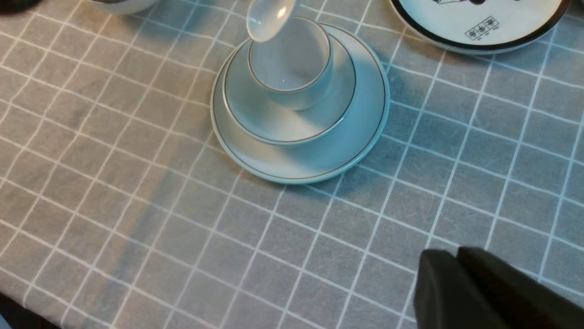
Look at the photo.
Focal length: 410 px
whether the surface at (95, 21) is farther from the viewer than the surface at (443, 156)
Answer yes or no. Answer: yes
From the camera, how far is the surface at (205, 268)? No need to be exact. Answer: 402 mm
Of the surface at (221, 273) and the surface at (31, 148), which lies nearer to the camera? Answer: the surface at (221, 273)
Estimate how far the surface at (205, 268) lies from the surface at (223, 16) in the physical scene. No need to be exact. Answer: 290 mm
depth from camera for the surface at (303, 101)
No need to be exact. Answer: 371 mm
